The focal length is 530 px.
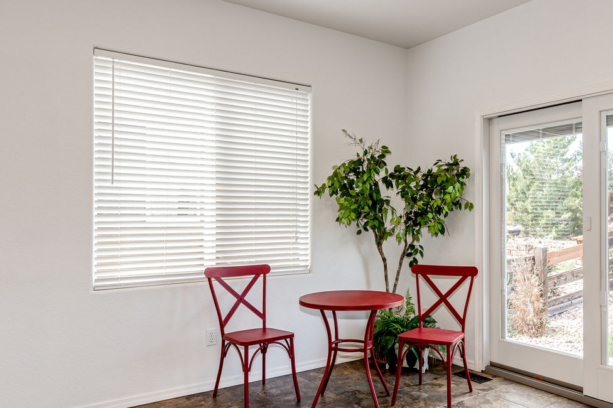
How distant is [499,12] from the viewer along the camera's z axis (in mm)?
3840

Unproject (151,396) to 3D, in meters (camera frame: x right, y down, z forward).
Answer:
(-0.96, 1.25, 3.67)

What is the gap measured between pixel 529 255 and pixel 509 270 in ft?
0.80

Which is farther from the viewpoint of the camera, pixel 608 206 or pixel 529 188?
pixel 529 188

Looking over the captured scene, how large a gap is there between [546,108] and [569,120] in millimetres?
219

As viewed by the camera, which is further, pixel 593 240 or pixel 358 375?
pixel 358 375

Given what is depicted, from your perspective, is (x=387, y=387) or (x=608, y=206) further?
(x=387, y=387)

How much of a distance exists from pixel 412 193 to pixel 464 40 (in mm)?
1330

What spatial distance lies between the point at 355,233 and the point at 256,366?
4.29 ft

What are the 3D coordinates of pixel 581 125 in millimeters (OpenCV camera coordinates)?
(1849, -527, 3321)

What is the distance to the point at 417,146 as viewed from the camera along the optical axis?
467 centimetres

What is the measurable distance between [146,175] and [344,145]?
1.58 meters

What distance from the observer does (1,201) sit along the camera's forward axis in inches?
130

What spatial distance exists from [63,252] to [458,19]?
10.5 ft

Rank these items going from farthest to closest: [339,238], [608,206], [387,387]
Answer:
[339,238]
[387,387]
[608,206]

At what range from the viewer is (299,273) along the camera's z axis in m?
4.25

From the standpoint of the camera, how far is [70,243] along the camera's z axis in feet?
11.4

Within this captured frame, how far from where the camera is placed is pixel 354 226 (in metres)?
4.50

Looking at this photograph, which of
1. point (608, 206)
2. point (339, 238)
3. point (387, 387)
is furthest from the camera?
point (339, 238)

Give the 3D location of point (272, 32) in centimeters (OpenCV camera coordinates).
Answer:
(-22, -132, 417)

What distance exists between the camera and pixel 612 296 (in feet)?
10.1

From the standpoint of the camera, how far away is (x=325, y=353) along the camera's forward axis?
436cm

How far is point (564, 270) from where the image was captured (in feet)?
11.3
